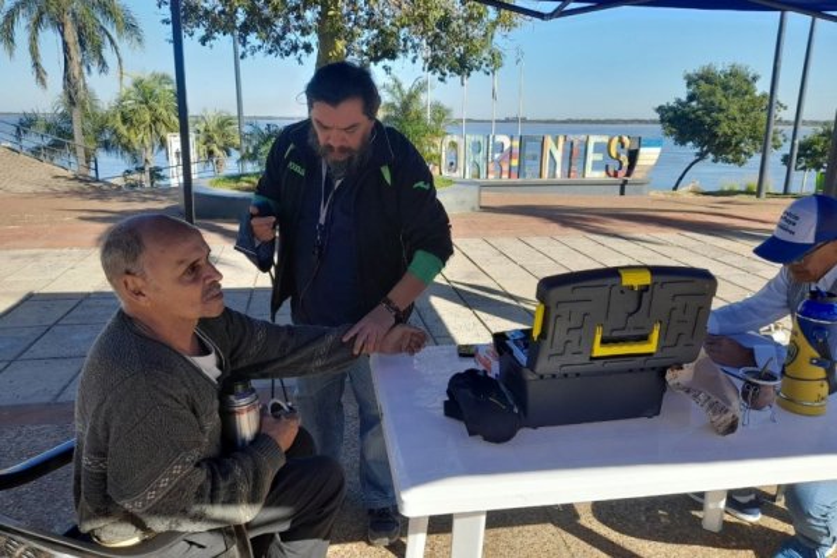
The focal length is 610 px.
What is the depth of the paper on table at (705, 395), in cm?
140.4
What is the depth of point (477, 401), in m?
1.353
